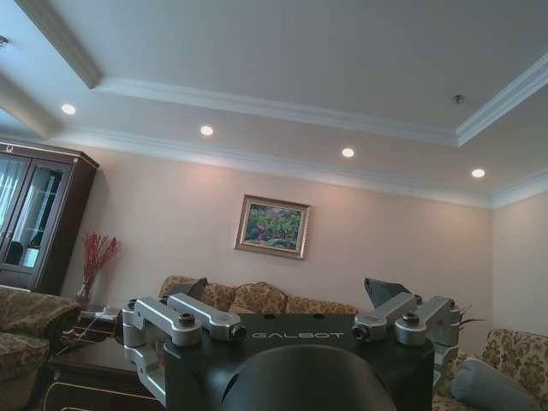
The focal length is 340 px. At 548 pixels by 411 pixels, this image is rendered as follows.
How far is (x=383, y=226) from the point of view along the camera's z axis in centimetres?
393.6

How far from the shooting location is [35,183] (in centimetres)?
352.9

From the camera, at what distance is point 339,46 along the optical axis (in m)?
2.289

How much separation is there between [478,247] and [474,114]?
1.820 m

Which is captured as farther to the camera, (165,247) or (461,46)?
(165,247)

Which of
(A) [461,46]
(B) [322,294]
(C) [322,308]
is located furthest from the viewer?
(B) [322,294]

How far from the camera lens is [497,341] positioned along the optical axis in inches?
97.00

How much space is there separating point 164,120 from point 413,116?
2.458 meters

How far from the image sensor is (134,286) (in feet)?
12.063

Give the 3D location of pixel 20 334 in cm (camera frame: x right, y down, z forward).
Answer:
(-155.1, 78.4, 206.0)

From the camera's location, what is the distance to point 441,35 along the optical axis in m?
2.058

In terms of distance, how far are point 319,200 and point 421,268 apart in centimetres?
139.8

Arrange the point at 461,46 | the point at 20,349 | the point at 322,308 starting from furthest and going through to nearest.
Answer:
the point at 322,308 > the point at 461,46 > the point at 20,349

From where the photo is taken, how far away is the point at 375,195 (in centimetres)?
402.8

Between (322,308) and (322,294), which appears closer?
(322,308)

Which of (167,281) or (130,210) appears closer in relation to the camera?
(167,281)

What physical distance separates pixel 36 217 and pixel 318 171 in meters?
3.136

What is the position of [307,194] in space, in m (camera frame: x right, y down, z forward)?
(0.447, -0.159, 4.003)

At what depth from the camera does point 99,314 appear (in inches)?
111.02

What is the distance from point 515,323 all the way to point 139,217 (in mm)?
4179

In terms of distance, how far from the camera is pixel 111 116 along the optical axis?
144.08 inches

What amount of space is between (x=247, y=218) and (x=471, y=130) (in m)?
2.393

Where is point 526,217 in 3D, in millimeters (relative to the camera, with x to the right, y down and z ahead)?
(2712, 94, 3518)
